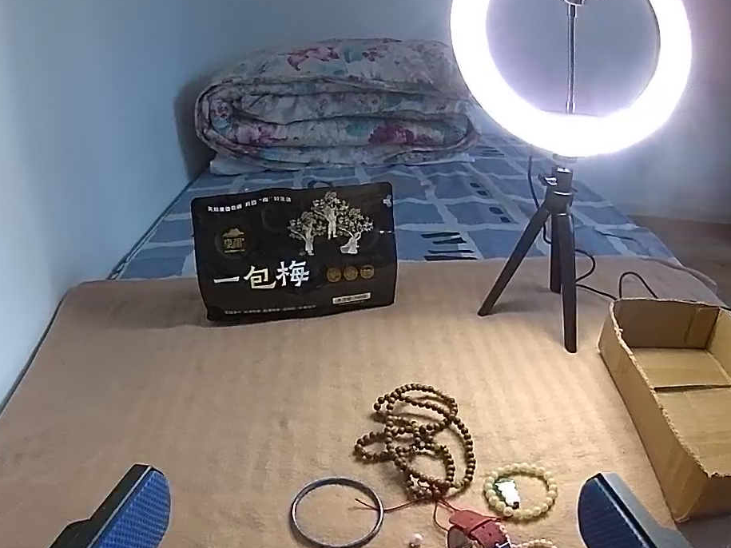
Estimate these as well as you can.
Using clock directions with 12 straight ahead, is the green charm nearer 3 o'clock or 9 o'clock for someone in front of the camera facing it? Return JSON.
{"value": "9 o'clock"}
Suppose the image is mirrored across its vertical midline. Is the green charm then left or right of centre? Return JSON.
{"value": "left"}
